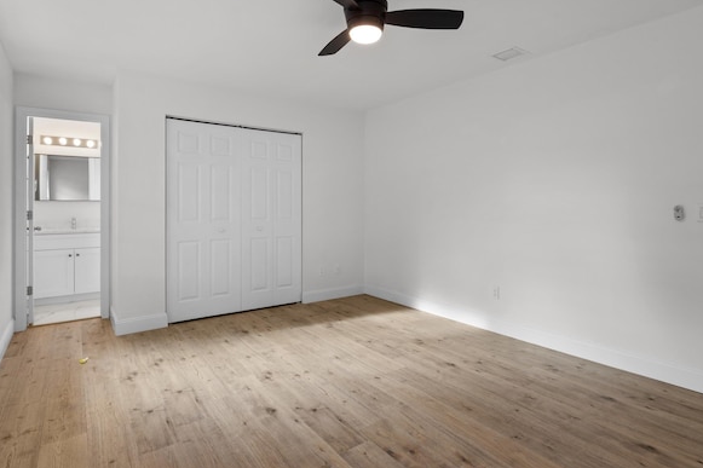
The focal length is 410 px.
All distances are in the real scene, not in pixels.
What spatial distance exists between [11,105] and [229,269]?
2.50m

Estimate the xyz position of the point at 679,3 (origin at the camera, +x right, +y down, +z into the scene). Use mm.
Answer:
(2103, -1482, 2608)

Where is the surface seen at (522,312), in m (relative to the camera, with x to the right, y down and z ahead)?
(1.56, 0.72, 3.73)

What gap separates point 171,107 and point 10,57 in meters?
1.29

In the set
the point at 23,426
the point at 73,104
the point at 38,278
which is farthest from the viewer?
the point at 38,278

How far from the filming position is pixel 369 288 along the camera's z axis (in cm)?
550

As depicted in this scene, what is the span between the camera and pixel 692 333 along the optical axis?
2.74 meters

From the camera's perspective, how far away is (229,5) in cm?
259

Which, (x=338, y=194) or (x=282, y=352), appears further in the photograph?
(x=338, y=194)

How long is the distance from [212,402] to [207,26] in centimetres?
256

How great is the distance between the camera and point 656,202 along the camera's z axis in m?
2.87

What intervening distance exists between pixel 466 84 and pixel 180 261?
136 inches

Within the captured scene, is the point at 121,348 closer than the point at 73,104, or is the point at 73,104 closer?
the point at 121,348

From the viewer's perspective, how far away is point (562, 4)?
8.53 feet

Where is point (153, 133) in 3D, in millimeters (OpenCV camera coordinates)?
(-1938, -981, 3946)

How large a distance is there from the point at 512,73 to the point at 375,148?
80.0 inches

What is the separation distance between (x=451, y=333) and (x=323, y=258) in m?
1.98

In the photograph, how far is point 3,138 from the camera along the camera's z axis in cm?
330

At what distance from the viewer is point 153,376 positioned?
2.89 meters

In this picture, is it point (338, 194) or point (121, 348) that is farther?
point (338, 194)

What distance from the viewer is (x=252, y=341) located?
12.0 feet

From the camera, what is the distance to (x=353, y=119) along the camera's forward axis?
5440 millimetres

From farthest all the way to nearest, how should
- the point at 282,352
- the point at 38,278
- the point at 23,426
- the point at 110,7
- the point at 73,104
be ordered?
the point at 38,278 > the point at 73,104 > the point at 282,352 > the point at 110,7 > the point at 23,426
